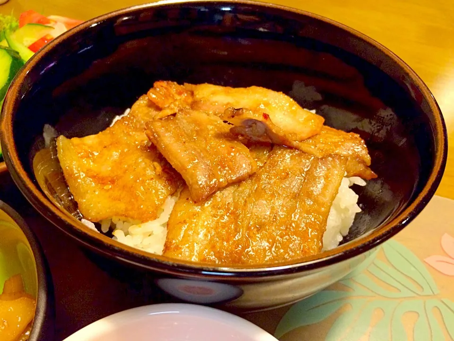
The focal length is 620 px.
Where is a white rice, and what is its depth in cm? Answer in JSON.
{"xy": [159, 227], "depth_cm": 20.4}
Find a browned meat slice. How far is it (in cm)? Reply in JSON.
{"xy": [260, 212], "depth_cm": 19.5}
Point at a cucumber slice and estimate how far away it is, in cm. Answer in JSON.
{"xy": [31, 33], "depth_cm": 30.0}
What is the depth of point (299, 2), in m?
0.369
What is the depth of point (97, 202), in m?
0.201
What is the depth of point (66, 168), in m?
0.206
